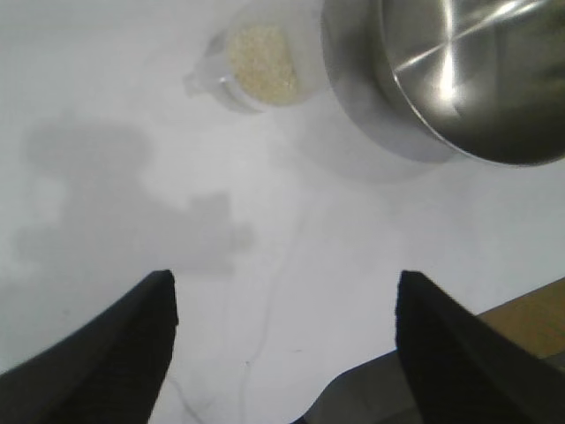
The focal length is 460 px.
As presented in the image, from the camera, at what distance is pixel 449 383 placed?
0.277ft

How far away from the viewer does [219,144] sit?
36.0cm

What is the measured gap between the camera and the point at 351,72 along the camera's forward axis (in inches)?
15.19

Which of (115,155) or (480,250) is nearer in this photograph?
(115,155)

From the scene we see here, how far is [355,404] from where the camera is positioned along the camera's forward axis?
0.406 metres

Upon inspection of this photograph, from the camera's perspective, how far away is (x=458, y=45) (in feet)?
1.318

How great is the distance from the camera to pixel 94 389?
72 mm

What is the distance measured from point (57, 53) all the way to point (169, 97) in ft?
0.266

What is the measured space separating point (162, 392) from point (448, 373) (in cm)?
6.3

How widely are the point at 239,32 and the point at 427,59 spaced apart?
0.164 metres

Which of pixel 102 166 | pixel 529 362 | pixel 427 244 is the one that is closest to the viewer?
pixel 529 362

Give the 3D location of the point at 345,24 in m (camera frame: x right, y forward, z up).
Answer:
(0.048, 0.382, 0.147)

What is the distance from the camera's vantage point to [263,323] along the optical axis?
1.244 ft

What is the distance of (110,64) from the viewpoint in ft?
1.104

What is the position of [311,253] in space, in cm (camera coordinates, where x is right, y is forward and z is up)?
(1.9, 38.6, -4.5)

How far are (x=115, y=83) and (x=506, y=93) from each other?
1.069ft

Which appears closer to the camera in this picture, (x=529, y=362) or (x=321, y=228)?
(x=529, y=362)

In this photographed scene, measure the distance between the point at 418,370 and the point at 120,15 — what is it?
0.329 m

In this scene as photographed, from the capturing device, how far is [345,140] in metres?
0.388

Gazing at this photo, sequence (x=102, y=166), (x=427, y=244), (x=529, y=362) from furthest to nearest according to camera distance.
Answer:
1. (x=427, y=244)
2. (x=102, y=166)
3. (x=529, y=362)

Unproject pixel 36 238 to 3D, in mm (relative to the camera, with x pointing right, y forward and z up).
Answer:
(-181, 330, -28)

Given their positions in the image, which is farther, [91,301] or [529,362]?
[91,301]
